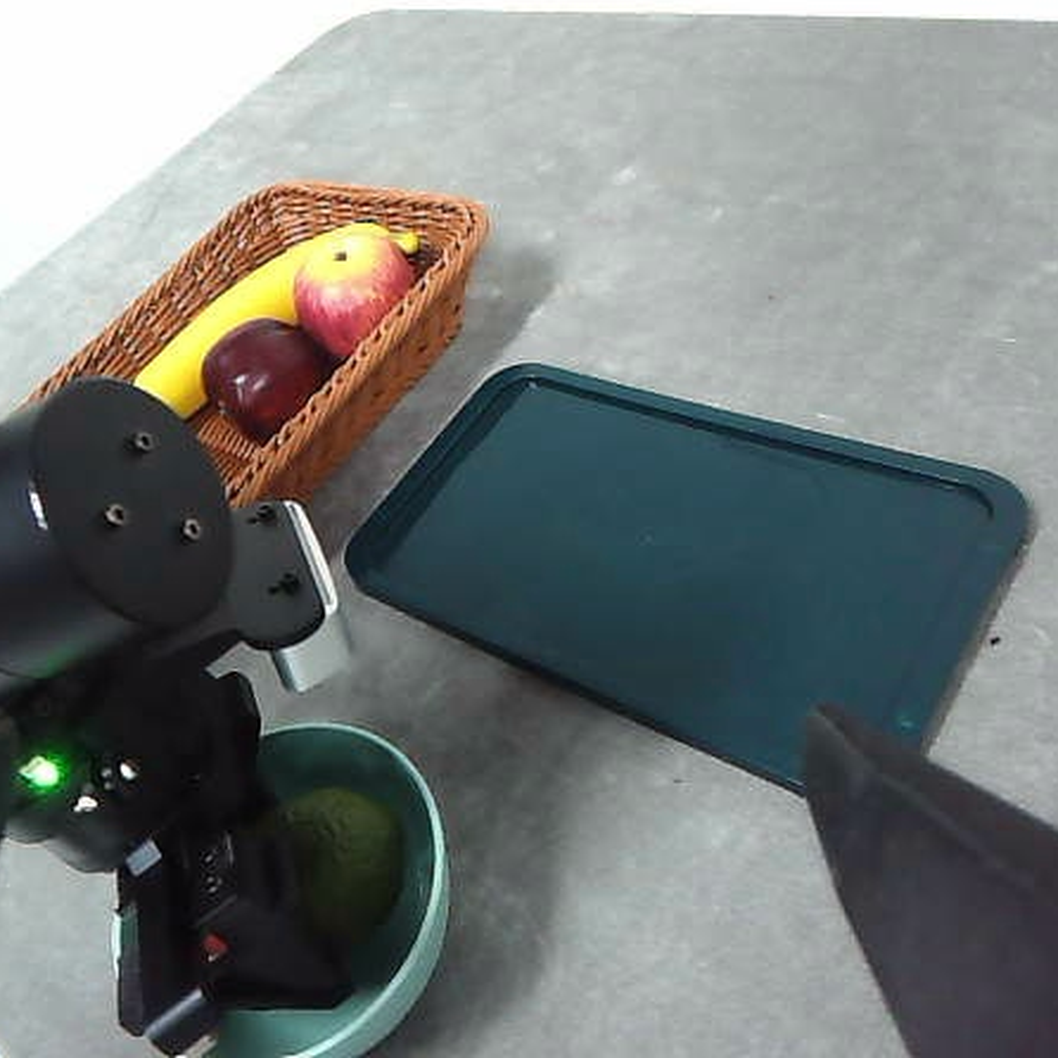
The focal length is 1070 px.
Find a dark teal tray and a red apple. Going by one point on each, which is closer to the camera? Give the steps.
Dark teal tray: at (698, 561), depth: about 46.4 cm
Red apple: at (354, 290), depth: about 57.2 cm
Comparison: 46.4 < 57.2
Answer: dark teal tray
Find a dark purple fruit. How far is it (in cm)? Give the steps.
Location: (259, 371)
Edge pixels: (224, 411), (305, 330)
Apparent size = sqrt((305 - 224)^2 + (411 - 330)^2) = 115 px
Real size: about 6.2 cm
Depth = focal length * real size / apparent size = 1070 * 6.2 / 115 = 57.7 cm
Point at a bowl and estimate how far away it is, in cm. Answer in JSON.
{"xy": [428, 878], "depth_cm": 37.6}
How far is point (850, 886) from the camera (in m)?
0.110
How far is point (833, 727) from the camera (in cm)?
11.4
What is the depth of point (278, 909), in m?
0.308
